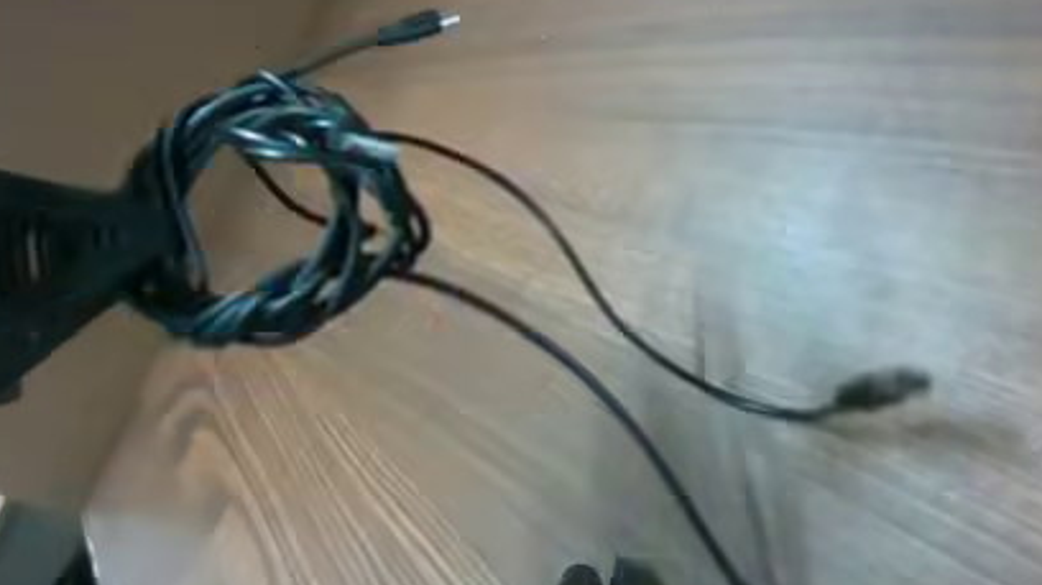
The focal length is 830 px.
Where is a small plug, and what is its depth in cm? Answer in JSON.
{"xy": [882, 389], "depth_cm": 27.3}
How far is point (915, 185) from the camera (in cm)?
29.1
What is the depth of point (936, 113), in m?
0.294
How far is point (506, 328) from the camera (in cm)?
43.5
